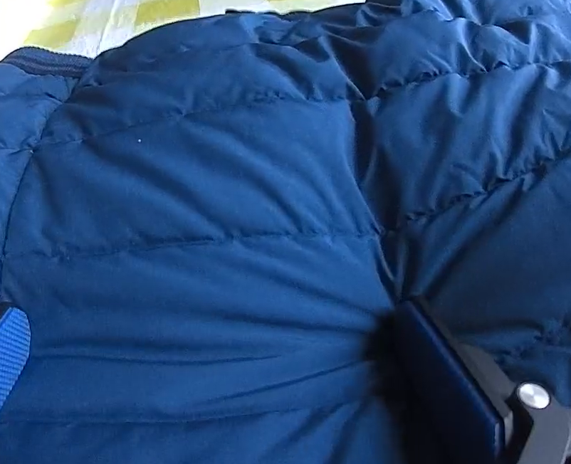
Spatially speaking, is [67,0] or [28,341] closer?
[28,341]

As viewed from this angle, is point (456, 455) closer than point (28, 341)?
Yes

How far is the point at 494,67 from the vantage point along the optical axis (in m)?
0.144

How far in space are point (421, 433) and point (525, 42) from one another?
15.0 centimetres

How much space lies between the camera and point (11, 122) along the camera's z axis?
0.144 meters

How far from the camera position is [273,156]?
0.418 ft

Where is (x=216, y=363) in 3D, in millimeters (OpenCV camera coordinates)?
(-16, 32, 104)

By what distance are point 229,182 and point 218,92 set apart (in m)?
0.038

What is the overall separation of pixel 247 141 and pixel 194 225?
0.101 feet

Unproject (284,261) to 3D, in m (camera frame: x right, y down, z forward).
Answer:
(0.000, 0.008, 0.115)

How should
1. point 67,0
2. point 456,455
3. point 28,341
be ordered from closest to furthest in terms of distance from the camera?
point 456,455 → point 28,341 → point 67,0

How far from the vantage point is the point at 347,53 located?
150 mm

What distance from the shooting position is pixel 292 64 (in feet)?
0.483

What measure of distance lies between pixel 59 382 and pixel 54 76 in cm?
15.0

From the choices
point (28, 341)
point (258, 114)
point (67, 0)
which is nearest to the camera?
point (28, 341)

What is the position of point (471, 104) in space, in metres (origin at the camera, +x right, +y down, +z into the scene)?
(0.063, -0.040, 0.134)

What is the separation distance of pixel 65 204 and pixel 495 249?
0.126 meters

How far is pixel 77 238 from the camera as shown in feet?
0.382

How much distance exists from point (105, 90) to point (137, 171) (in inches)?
1.89

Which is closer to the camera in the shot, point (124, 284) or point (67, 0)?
point (124, 284)

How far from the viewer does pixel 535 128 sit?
13.0 centimetres

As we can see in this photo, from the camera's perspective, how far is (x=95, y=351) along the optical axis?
4.11 inches

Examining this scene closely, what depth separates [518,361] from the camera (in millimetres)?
105
